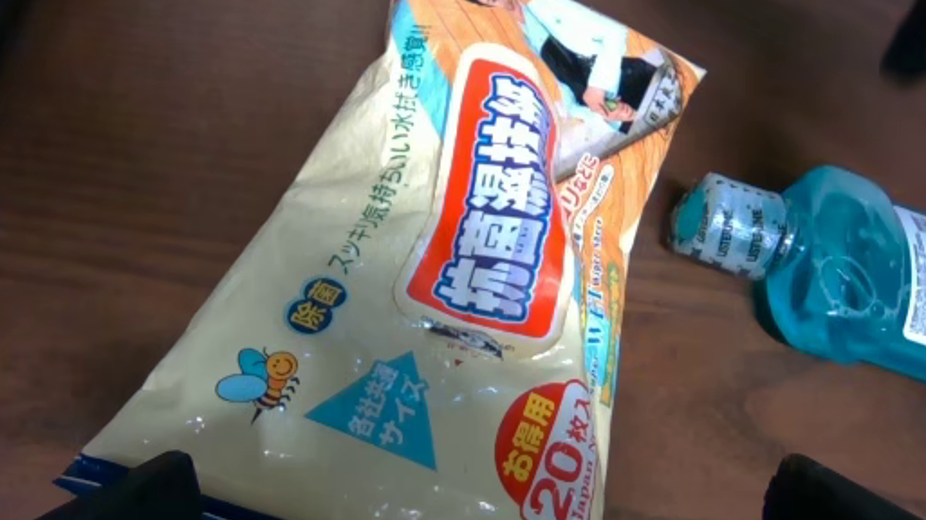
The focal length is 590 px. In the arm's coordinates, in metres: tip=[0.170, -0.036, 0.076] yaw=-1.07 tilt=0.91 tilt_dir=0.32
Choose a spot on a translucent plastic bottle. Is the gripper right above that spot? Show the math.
Translucent plastic bottle: at (908, 297)
Spot straight below the gripper: (430, 505)
Offset right in the image ≈ 0.166 m
Offset up in the image ≈ 0.071 m
Image right, in the arm's axes = (cos(yaw), sin(yaw)) = (cos(-1.07), sin(-1.07)) = (0.480, -0.877)
Image up, in the arm's axes = (-sin(yaw), cos(yaw)) = (0.877, 0.480)
Move = offset right · image right + offset up · image up = 0.166 · (0.480, -0.877) + 0.071 · (0.877, 0.480) = (0.142, -0.112) m
New position = tip + move = (0.170, -0.036) + (0.142, -0.112) = (0.312, -0.148) m
Length of the move = √(0.142² + (-0.112)²) = 0.181 m
Lined up (within 0.02 m)? 0.181 ≥ 0.02, so no
